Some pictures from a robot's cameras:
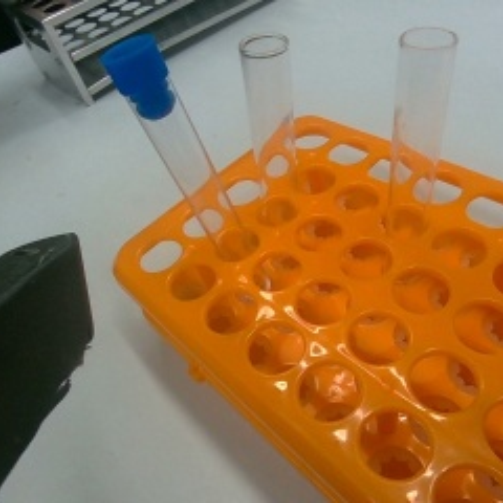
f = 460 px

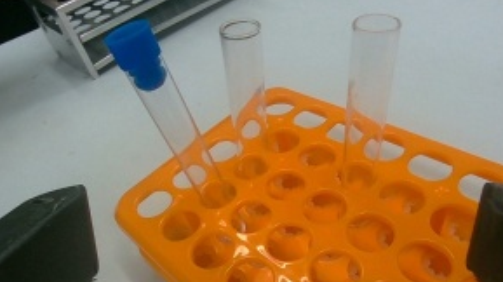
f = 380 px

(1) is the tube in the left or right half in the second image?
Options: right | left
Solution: right
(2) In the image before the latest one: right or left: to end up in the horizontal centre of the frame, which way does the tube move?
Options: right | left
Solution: left
